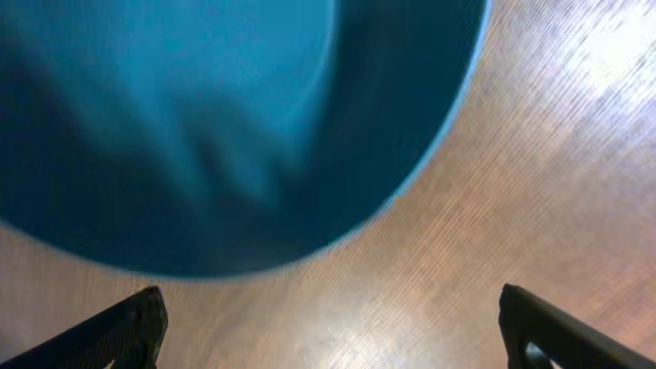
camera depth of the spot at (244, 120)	15.4 cm
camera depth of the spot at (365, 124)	14.4 cm
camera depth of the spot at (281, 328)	22.1 cm
